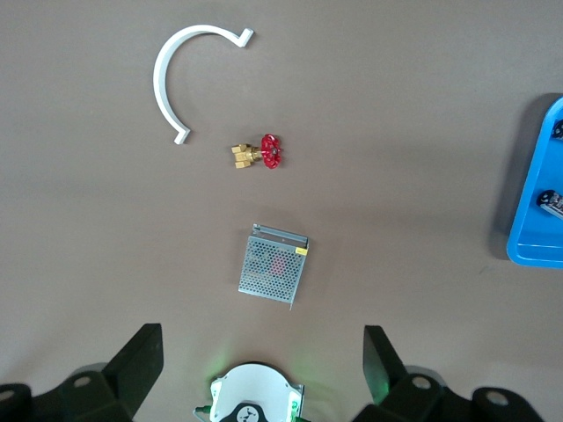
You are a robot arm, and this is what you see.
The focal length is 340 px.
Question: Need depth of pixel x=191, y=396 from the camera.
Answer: 73.9 cm.

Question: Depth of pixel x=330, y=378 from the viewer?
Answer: 69.1 cm.

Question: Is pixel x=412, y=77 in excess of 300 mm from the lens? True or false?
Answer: True.

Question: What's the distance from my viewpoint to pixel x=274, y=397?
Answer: 65.0 cm.

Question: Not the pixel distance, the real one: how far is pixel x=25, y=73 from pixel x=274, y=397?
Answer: 70.4 cm.

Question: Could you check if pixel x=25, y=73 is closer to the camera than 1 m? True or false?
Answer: True.

